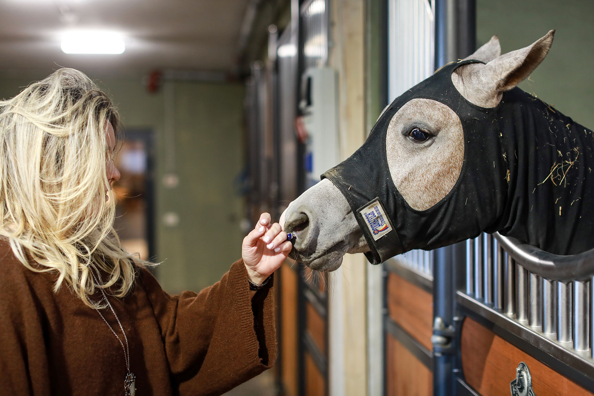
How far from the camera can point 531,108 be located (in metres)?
0.73

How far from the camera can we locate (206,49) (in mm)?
4406

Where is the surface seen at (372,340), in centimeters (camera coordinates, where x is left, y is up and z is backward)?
(-29, -55, -158)

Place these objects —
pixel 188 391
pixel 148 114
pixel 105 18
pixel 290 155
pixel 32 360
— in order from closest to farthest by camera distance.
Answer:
pixel 32 360 → pixel 188 391 → pixel 290 155 → pixel 105 18 → pixel 148 114

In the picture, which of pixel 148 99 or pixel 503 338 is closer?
pixel 503 338

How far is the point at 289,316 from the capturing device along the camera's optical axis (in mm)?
2715

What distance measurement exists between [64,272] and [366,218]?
0.51 metres

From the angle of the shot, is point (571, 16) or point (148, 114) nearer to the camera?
point (571, 16)

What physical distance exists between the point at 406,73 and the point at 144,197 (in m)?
5.14

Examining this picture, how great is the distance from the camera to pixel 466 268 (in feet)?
3.26

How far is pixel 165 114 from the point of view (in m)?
5.45

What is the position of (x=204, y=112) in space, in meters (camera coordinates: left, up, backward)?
(1.25, 1.16, -5.54)

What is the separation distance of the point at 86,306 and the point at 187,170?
16.4 feet

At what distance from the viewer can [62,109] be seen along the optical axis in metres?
0.73

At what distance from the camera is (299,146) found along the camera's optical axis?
2.08m

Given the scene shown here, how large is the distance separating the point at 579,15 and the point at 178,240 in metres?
5.24

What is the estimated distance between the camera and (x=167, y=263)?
5562mm

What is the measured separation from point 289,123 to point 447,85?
1.74 meters

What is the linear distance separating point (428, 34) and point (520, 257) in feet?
2.33

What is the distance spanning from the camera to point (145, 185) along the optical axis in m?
5.55

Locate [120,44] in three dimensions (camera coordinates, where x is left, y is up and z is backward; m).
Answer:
(1.51, 1.31, -3.51)

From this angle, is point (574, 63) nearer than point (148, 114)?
Yes

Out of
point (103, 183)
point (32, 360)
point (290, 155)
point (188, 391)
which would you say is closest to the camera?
point (32, 360)
